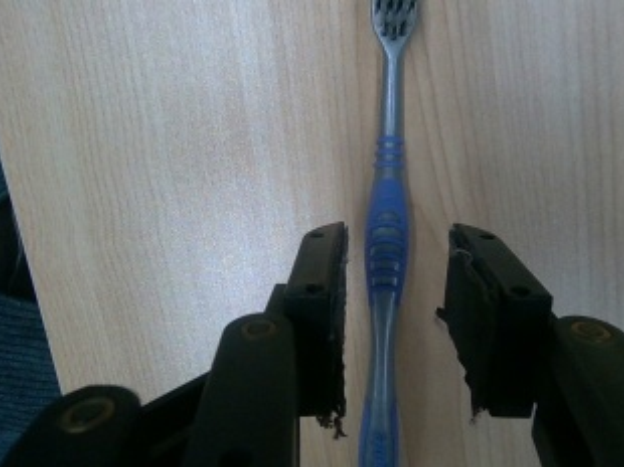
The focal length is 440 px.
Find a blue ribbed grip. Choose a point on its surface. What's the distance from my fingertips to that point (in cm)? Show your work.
Where the fingertips would meet: pixel (387, 274), depth ≈ 11.2 cm
Blue ribbed grip: pixel (387, 202), depth ≈ 12.5 cm
Forward = object depth - fingertip depth = 12.5 - 11.2 = 1.3 cm
Right of the fingertips ≈ 0.1 cm
Down from the fingertips ≈ -2.0 cm
Distance = sqrt(forward^2 + right^2 + down^2) = sqrt(1.3^2 + 0.1^2 + (-2.0)^2) = 2.4 cm
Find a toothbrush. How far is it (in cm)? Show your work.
Pixel: (385, 437)
Opposite edges: (367, 240), (407, 242)
Size in the image = sqrt((407 - 367)^2 + (242 - 240)^2) = 40 px
Physical size ≈ 1.2 cm
Depth = focal length * physical size / size in the image = 440 * 1.2 / 40 = 13.2 cm
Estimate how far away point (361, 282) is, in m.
0.142
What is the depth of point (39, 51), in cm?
13.0
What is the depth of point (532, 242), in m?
0.139
